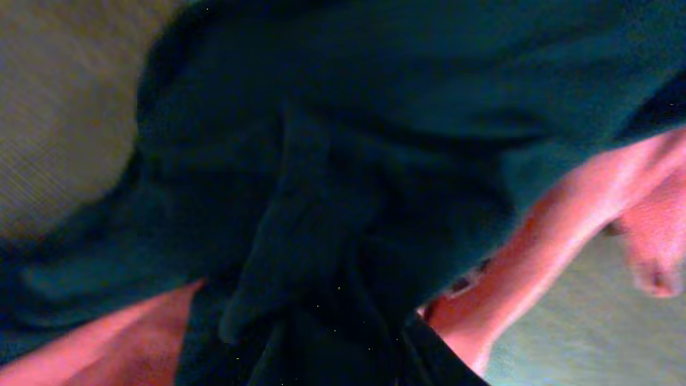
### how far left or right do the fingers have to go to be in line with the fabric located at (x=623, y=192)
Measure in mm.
Right 105 mm

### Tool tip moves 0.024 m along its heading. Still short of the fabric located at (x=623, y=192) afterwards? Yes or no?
Yes

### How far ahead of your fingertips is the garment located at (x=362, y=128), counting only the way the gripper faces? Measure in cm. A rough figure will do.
5 cm

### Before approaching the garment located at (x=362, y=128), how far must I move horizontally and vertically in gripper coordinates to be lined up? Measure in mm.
Right 8 mm; up 37 mm

